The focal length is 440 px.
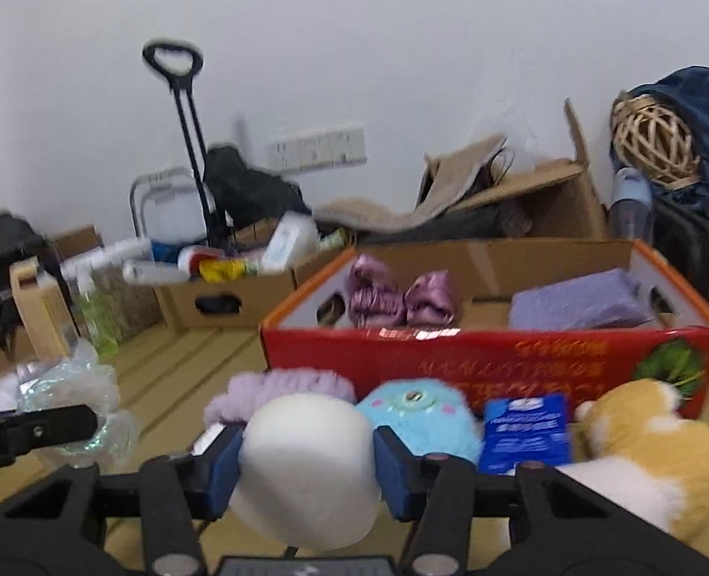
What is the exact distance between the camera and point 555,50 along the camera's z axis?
0.806m

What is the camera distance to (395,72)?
0.941 m

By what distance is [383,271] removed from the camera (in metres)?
0.440

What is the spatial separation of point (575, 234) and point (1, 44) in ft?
6.999

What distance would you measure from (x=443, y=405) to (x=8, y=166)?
197.5cm

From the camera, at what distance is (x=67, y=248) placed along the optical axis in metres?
1.352

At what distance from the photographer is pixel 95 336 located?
0.510 metres

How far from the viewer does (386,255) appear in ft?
1.654

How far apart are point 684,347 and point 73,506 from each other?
30.3 centimetres

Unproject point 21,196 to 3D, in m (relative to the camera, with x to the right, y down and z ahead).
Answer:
(-1.353, -0.421, 1.417)

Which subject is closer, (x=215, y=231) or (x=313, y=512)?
(x=313, y=512)

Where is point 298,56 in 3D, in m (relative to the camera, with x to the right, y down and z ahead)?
(-0.125, -0.582, 0.989)

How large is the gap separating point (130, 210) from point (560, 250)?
4.183 ft

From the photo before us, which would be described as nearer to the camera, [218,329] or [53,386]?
[53,386]

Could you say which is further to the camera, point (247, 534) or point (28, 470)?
point (28, 470)

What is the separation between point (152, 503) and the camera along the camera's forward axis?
0.066 metres

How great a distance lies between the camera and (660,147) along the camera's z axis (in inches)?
26.12

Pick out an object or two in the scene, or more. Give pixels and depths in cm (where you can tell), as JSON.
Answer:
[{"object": "purple cloth", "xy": [578, 299], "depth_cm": 37.1}, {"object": "red box", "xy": [486, 358], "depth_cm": 26.6}, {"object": "purple headband", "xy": [278, 388]}, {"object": "white foam ball", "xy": [307, 477], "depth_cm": 11.5}]
